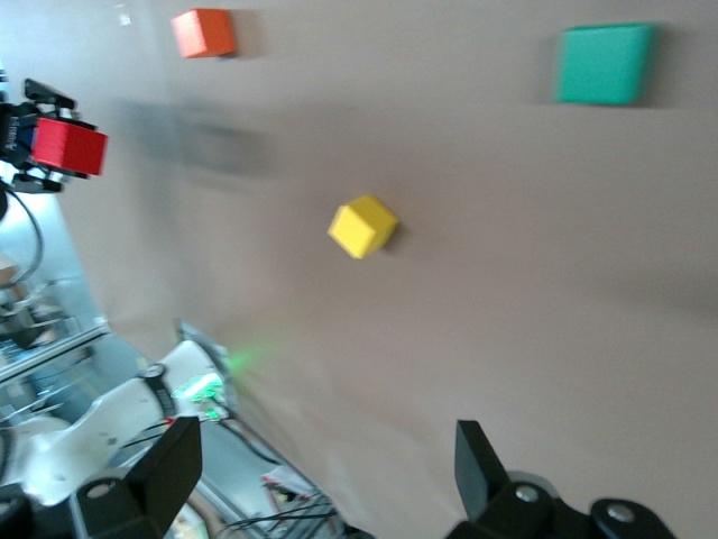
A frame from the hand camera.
In the image from the wrist camera, what shift lines the gripper up on the green cube at [604, 58]?
(A) 17.6 centimetres right and 18.7 centimetres up
(B) 17.6 centimetres right and 18.7 centimetres down
(C) 17.6 centimetres left and 18.7 centimetres up
(D) 17.6 centimetres left and 18.7 centimetres down

A

how far do my fingers have to go to hit the yellow cube at [362, 227], each way
(A) 1.5 centimetres right, 7.1 centimetres up and 34.3 centimetres forward
(B) 1.5 centimetres right, 7.1 centimetres down and 34.3 centimetres forward

A

Still short of the green cube at [604, 58] after the jaws advance 20 centimetres straight ahead?
(A) No
(B) Yes

A

